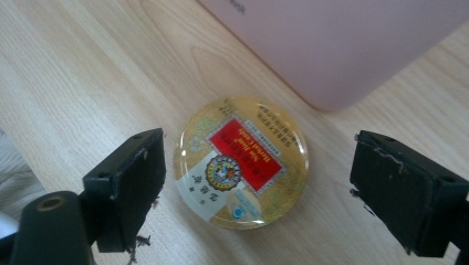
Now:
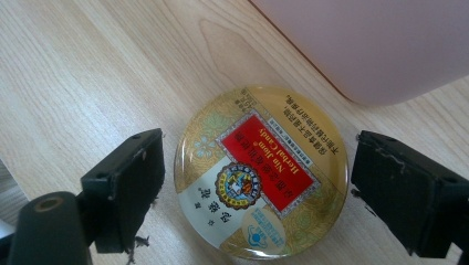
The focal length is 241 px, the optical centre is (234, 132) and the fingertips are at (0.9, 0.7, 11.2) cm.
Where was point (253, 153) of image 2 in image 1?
[234, 148]
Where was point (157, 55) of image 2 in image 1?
[157, 76]
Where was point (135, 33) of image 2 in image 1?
[139, 59]
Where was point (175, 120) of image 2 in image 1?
[172, 126]
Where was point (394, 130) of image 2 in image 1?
[350, 129]
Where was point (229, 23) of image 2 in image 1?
[215, 50]
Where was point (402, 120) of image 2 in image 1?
[355, 121]
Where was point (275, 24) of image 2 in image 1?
[252, 50]
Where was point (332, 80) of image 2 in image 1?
[297, 91]
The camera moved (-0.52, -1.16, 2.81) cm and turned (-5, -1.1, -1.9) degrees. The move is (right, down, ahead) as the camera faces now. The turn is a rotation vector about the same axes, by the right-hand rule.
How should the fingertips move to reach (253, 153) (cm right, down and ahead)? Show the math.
In image 1: (234, 148)
Lens distortion: small
Corrected for the turn = (234, 148) rotated by (5, 1.1, 1.9) degrees = (238, 127)
Disparity in y = 127 - 153 = -26 px
Pixels from centre = 127 - 132 = -5 px
Depth = (focal length * move down - pixels from centre * move ahead) / disparity = (241 * (-1.16) - (-5) * 2.81) / (-26) = (-279.56 - (-14.05)) / (-26) = -265.51 / (-26) = 10.2 cm
Right of the camera = (x - centre x) * depth / focal length = (253 - 234) * 10.2 / 241 = 0.8 cm
Down from the camera = (y - centre y) * depth / focal length = (153 - 132) * 10.2 / 241 = 0.9 cm
From the fingertips = (right, down, depth) - fingertips = (0.8, 0.9, 10.2) - (0.9, 0.7, 11.2) = (-0.1, 0.2, -1.0) cm
Between the fingers? yes
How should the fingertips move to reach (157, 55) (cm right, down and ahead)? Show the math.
In image 1: (157, 76)
Lens distortion: small
Corrected for the turn = (157, 76) rotated by (5, 1.1, 1.9) degrees = (162, 51)
Disparity in x = 162 - 157 = 5 px, too small to triangulate
Estimated depth ~ 13.1 cm
Right of the camera = (x - centre x) * depth / focal length = (157 - 234) * 13.1 / 241 = -4.2 cm
Down from the camera = (y - centre y) * depth / focal length = (55 - 132) * 13.1 / 241 = -4.2 cm
From the fingertips = (right, down, depth) - fingertips = (-4.2, -4.2, 13.1) - (0.9, 0.7, 11.2) = (-5.1, -4.9, 1.9) cm
Between the fingers? no
